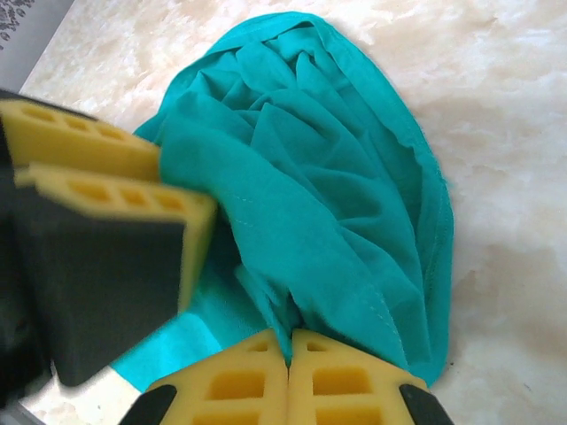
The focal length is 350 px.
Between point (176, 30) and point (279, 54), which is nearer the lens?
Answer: Point (279, 54) is closest.
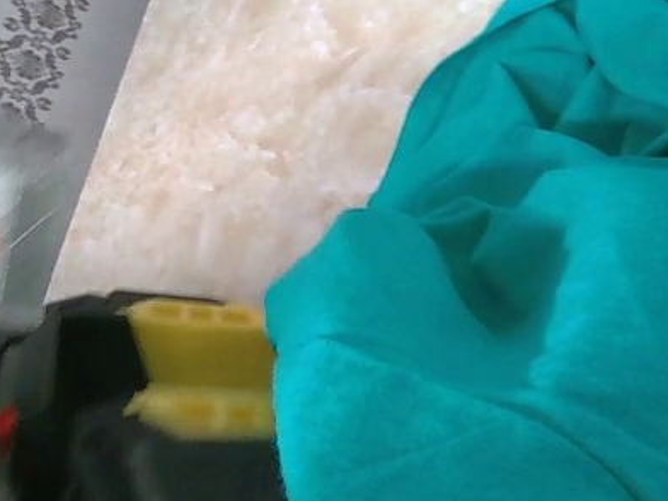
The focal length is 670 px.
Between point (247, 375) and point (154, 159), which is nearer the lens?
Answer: Point (247, 375) is closest.
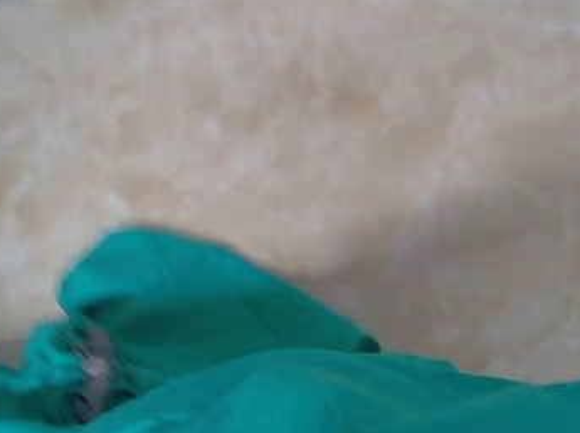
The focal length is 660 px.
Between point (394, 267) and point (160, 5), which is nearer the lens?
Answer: Point (394, 267) is closest.
